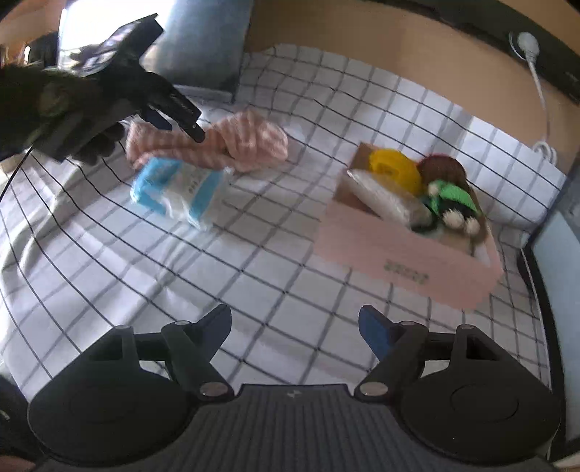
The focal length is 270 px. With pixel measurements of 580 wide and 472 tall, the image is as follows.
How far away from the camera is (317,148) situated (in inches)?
16.08

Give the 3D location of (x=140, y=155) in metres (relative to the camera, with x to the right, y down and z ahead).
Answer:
(-0.205, -0.113, 0.321)

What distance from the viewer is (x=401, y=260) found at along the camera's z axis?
0.236m

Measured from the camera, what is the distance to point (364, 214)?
22.7cm

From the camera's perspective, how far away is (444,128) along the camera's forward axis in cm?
35.7

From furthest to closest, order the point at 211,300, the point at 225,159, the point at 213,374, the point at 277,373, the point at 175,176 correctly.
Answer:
1. the point at 225,159
2. the point at 175,176
3. the point at 211,300
4. the point at 277,373
5. the point at 213,374

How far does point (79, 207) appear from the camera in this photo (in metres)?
0.255

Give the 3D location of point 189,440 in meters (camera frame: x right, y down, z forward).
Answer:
(-0.019, 0.037, 0.036)

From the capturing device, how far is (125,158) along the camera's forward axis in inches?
13.19

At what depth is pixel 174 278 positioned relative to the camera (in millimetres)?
213

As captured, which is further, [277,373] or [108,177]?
[108,177]

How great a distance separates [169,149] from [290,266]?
22.8 cm

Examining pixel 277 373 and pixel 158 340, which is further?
pixel 277 373

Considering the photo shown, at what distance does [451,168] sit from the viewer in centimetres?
29.2

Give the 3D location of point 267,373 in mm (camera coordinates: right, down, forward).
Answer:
(-16, 92, 167)

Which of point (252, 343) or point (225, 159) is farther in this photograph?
point (225, 159)

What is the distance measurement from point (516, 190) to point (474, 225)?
18.3 centimetres

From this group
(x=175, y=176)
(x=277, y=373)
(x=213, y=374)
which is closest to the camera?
(x=213, y=374)

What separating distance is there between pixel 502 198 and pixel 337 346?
36.9 centimetres

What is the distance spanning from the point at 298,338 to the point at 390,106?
1.227 feet

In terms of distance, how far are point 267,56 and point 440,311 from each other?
48.8 cm

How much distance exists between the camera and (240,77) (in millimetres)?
339

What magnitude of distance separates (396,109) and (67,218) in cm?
48.4
